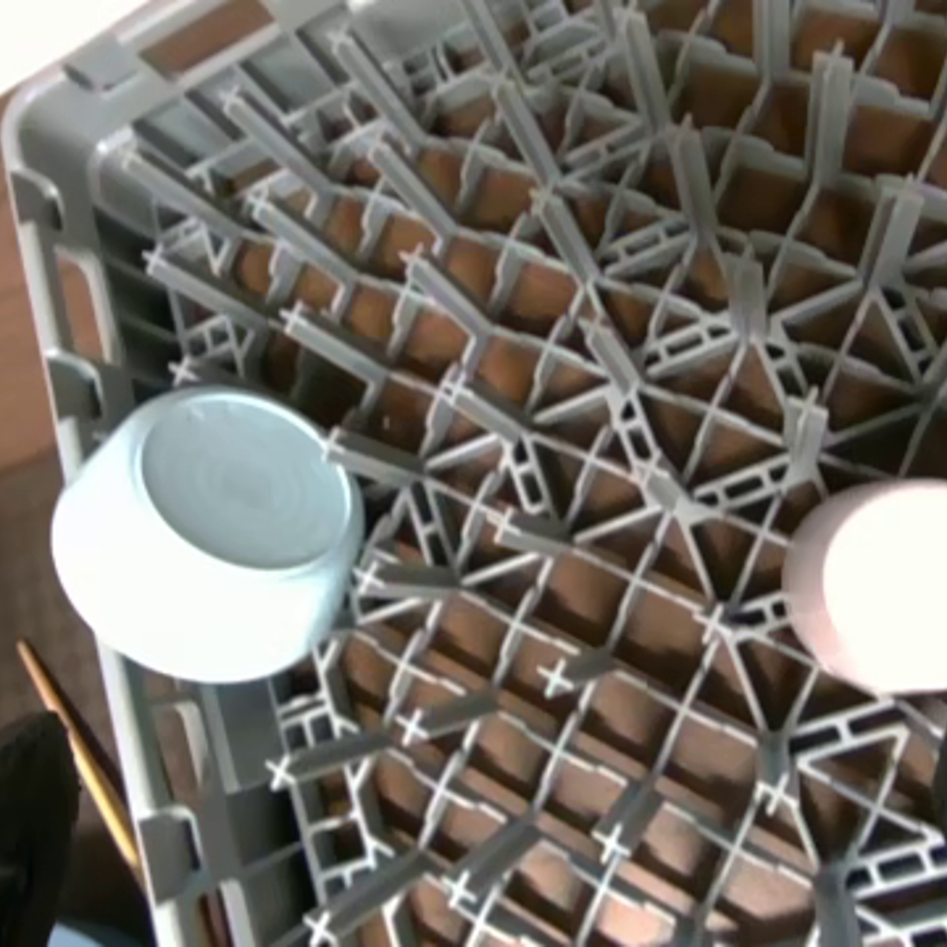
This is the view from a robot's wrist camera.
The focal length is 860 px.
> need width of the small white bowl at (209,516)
About 4.0in, judging by the image.
